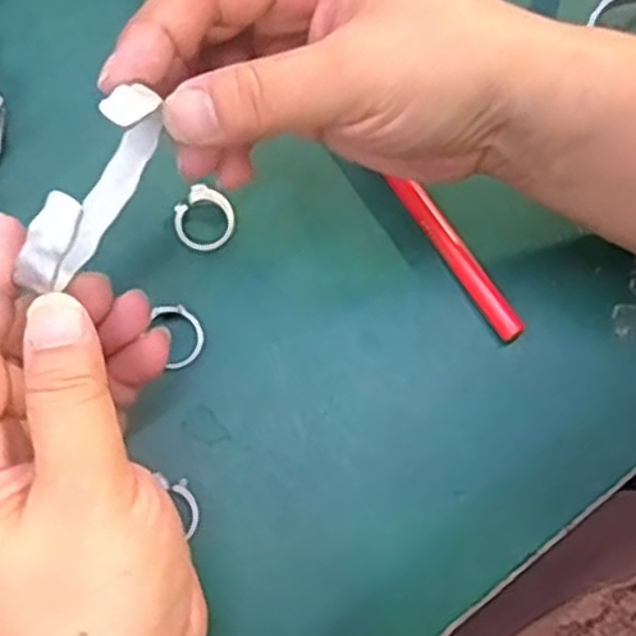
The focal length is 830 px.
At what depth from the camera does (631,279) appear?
0.32 metres

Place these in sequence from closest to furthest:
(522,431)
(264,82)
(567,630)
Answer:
(264,82) < (567,630) < (522,431)

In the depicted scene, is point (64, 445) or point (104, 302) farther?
point (104, 302)

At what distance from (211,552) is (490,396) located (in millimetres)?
113

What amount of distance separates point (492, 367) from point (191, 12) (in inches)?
6.42

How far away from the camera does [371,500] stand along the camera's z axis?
0.29 m

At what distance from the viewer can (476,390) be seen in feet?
1.00

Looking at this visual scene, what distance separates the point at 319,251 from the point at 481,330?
0.07m

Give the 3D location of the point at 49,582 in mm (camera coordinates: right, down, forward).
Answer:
(-63, 62, 194)

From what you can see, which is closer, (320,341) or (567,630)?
(567,630)

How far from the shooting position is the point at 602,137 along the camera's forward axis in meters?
0.25

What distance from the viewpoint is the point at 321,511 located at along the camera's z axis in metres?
0.29

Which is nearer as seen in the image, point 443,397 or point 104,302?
point 104,302

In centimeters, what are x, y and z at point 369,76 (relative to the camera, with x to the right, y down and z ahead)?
(1.3, -6.4, 22.0)

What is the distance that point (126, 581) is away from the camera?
198 millimetres

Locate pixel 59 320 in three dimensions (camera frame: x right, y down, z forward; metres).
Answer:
(-0.069, 0.001, 0.219)

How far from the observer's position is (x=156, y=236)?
312 mm

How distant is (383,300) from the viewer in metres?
0.31

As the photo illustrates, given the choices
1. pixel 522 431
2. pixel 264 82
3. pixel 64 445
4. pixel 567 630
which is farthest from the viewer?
pixel 522 431

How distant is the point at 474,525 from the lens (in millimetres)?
290

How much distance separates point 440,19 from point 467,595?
0.602 feet

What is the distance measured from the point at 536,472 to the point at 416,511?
0.147 feet
